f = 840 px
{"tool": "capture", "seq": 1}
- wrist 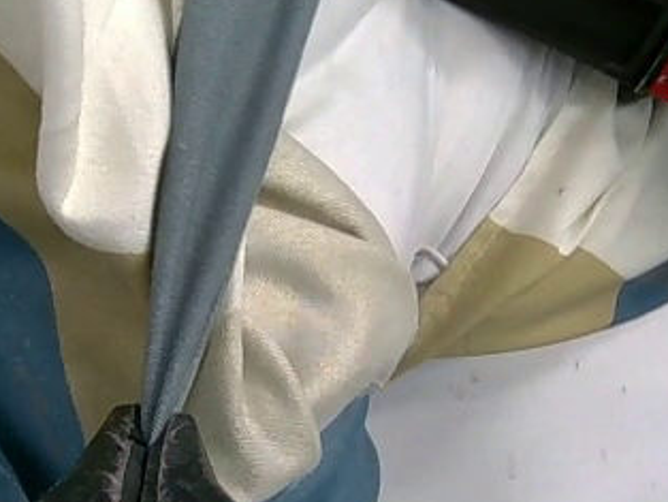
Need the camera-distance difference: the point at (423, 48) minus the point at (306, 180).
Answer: 0.081 m
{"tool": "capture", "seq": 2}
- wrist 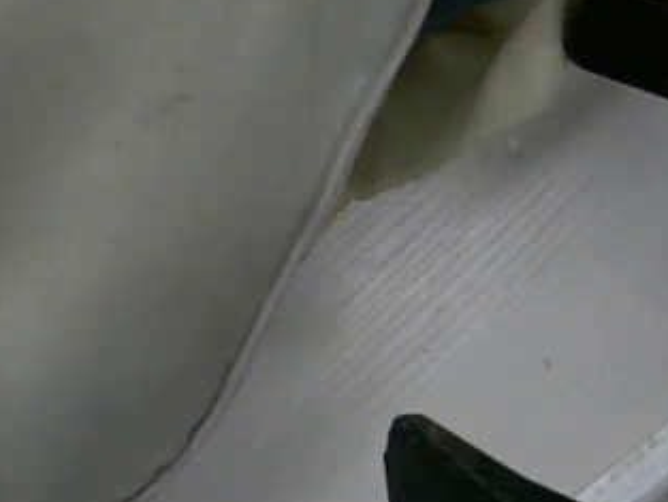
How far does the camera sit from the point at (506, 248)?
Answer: 0.272 m
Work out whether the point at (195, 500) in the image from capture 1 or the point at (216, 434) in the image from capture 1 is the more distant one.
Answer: The point at (216, 434) in the image from capture 1
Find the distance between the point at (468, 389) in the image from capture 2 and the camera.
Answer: 0.276 m
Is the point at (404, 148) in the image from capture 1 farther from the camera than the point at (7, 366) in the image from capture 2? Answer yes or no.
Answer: Yes
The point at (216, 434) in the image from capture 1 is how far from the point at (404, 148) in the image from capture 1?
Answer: 0.128 m
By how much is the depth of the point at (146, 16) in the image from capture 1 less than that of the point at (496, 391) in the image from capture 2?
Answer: 0.126 m
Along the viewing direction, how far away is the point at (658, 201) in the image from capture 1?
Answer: 0.305 m
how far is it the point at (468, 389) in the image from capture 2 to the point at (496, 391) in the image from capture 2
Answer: 0.009 m
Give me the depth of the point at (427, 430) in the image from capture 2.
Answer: 0.136 m
